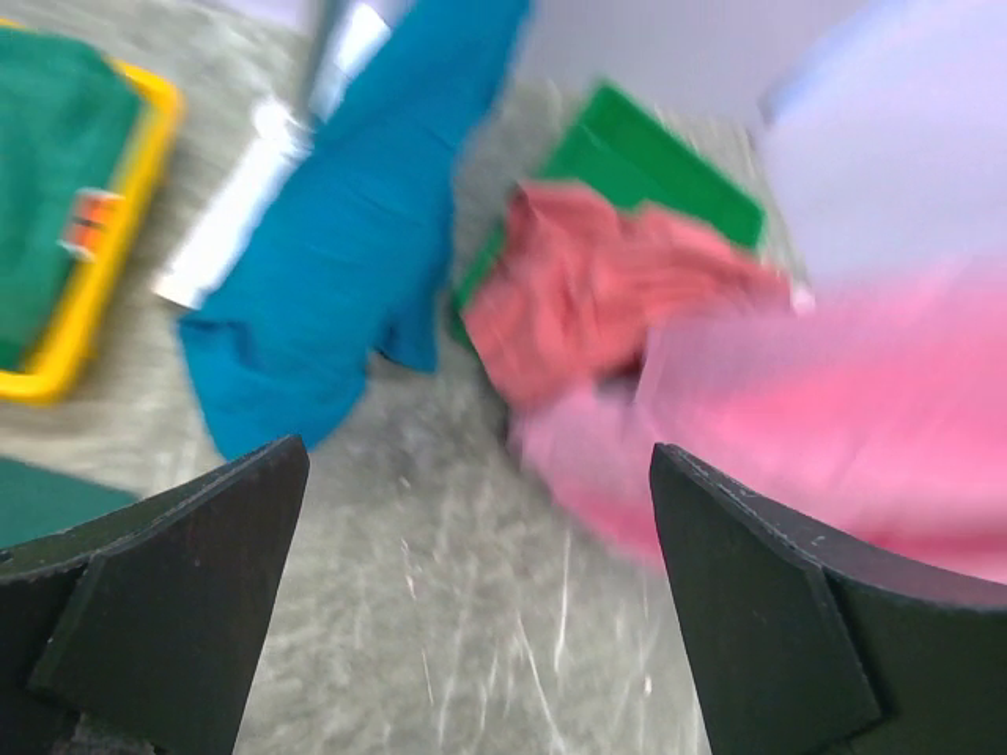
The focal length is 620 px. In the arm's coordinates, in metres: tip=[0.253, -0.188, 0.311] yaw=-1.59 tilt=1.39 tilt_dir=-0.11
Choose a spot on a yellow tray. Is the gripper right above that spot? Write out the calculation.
Yellow tray: at (54, 365)
Where the gripper would land: (279, 603)
Error right in the image ≈ -0.146 m
Error up in the image ≈ 0.103 m
Image right, in the arm's axes = (cos(yaw), sin(yaw)) = (cos(-1.59), sin(-1.59)) = (-0.019, -1.000)
Image up, in the arm's axes = (-sin(yaw), cos(yaw)) = (1.000, -0.019)
Move = error right · image right + error up · image up = -0.146 · (-0.019, -1.000) + 0.103 · (1.000, -0.019) = (0.106, 0.144) m
New position = tip + move = (0.253, -0.188) + (0.106, 0.144) = (0.359, -0.044) m
Distance to move = √(0.106² + 0.144²) = 0.179 m
Lined up (within 0.02 m)? 0.179 ≥ 0.02, so no
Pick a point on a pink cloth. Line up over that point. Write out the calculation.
Pink cloth: at (589, 274)
Where the gripper would land: (279, 603)
Error right in the image ≈ 0.183 m
Error up in the image ≈ 0.257 m
Image right, in the arm's axes = (cos(yaw), sin(yaw)) = (cos(-1.59), sin(-1.59)) = (-0.019, -1.000)
Image up, in the arm's axes = (-sin(yaw), cos(yaw)) = (1.000, -0.019)
Move = error right · image right + error up · image up = 0.183 · (-0.019, -1.000) + 0.257 · (1.000, -0.019) = (0.254, -0.188) m
New position = tip + move = (0.253, -0.188) + (0.254, -0.188) = (0.507, -0.376) m
Distance to move = √(0.254² + (-0.188)²) = 0.316 m
Lined up already (within 0.02 m)? 0.316 ≥ 0.02, so no
